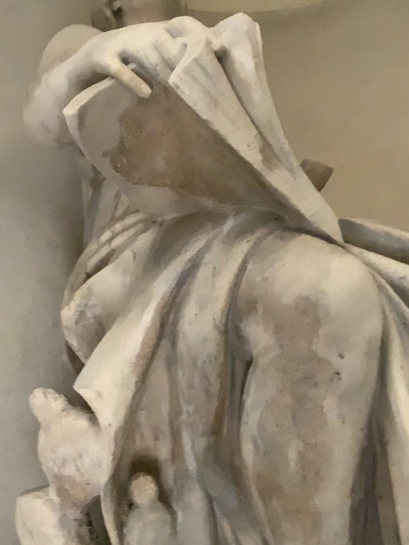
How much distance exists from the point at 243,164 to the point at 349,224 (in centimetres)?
37

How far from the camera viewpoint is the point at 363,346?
1296 mm

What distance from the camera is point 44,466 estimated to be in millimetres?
1482

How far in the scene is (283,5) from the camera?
13.7 feet

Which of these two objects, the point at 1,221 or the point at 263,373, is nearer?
the point at 263,373

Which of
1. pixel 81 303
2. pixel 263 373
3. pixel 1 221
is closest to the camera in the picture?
pixel 263 373

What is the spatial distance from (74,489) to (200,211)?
0.67 metres

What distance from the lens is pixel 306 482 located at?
4.31 ft

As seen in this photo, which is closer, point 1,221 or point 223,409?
point 223,409

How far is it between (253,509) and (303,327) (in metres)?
0.43

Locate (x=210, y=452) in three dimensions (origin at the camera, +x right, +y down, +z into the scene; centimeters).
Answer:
(1, 37, 143)

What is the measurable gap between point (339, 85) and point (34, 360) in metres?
2.35

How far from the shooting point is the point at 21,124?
2.87 meters

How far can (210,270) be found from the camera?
141cm

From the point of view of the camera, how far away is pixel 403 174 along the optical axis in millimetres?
3453

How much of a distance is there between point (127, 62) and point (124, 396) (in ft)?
2.21

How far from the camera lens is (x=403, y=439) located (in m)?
1.27

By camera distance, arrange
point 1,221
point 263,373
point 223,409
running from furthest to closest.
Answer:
point 1,221 > point 223,409 > point 263,373

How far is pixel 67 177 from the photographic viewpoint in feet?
9.42

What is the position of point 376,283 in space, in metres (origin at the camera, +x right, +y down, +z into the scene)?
(0.33, 0.02, 1.39)

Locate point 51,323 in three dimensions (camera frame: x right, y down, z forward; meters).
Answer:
(-0.53, 0.18, 2.42)

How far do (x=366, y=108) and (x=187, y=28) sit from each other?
98.0 inches
